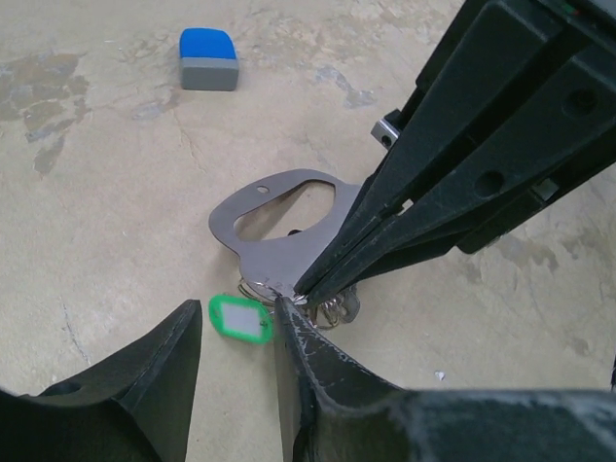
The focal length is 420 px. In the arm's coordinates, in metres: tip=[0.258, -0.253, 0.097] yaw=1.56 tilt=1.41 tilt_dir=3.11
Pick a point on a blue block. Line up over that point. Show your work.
Blue block: pixel (208, 56)
Going straight down, the gripper lands at: (220, 372)
Error right in the image ≈ -0.023 m
Error up in the image ≈ 0.224 m
Image right, in the arm's axes = (cos(yaw), sin(yaw)) = (cos(1.56), sin(1.56)) = (0.011, 1.000)
Image up, in the arm's axes = (-sin(yaw), cos(yaw)) = (-1.000, 0.011)
Move = error right · image right + error up · image up = -0.023 · (0.011, 1.000) + 0.224 · (-1.000, 0.011) = (-0.224, -0.021) m
Goal = tip + move = (0.258, -0.253) + (-0.224, -0.021) = (0.034, -0.274) m
Distance to move = √((-0.224)² + (-0.021)²) = 0.225 m
Lined up already (within 0.02 m)? 0.225 ≥ 0.02, so no
